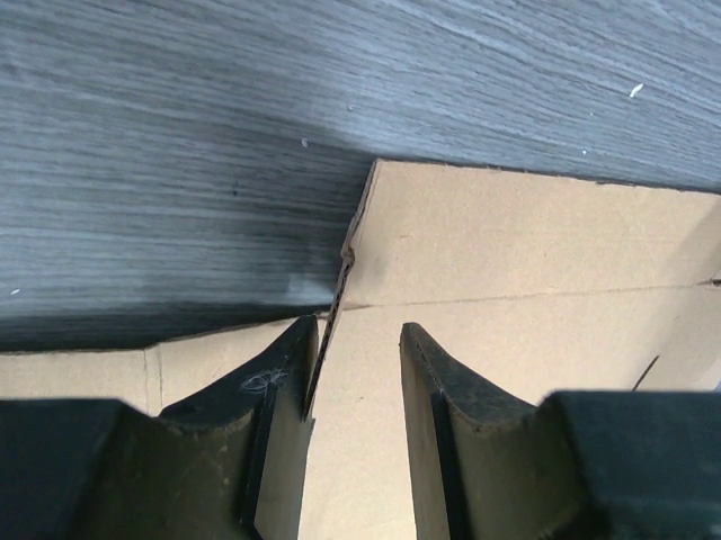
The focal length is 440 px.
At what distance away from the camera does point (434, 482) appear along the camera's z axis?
8.1 cm

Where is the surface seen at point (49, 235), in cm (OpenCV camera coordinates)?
(-8.3, -1.0, 11.6)

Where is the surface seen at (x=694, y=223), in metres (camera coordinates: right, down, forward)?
(0.176, -0.026, 0.230)

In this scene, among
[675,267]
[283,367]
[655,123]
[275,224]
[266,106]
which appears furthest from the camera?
[675,267]

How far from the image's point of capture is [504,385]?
0.247 meters

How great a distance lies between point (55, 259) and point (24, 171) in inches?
1.00

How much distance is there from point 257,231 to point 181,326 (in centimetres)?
4.3

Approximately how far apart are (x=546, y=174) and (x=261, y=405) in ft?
0.477

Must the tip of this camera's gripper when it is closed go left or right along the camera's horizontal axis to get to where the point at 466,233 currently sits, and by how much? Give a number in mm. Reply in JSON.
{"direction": "right", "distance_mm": 43}

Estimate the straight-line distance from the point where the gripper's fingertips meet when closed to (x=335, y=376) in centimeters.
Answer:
4.8

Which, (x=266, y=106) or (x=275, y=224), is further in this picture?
(x=275, y=224)

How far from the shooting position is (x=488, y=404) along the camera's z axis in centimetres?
7.5

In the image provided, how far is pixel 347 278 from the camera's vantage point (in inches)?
6.34

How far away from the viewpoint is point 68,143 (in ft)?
0.350

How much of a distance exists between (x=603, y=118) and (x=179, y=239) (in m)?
0.160

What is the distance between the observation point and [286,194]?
0.447ft

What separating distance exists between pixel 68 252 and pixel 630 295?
26.5 centimetres

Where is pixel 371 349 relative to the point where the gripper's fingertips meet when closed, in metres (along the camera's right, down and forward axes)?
(0.006, 0.016, 0.038)

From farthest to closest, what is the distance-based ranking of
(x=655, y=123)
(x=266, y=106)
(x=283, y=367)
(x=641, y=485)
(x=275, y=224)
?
(x=655, y=123) → (x=275, y=224) → (x=266, y=106) → (x=283, y=367) → (x=641, y=485)

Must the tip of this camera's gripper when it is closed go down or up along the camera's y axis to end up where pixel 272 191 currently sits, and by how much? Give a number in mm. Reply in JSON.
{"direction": "up", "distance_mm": 41}

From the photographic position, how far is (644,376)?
1.042ft

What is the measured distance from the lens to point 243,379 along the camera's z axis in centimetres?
9.1

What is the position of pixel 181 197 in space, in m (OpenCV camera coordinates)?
(-0.051, -0.021, 0.124)

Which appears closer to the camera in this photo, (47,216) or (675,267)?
(47,216)

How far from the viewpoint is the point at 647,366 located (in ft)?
1.017

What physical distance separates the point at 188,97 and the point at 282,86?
2.4 centimetres

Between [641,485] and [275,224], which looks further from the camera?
[275,224]
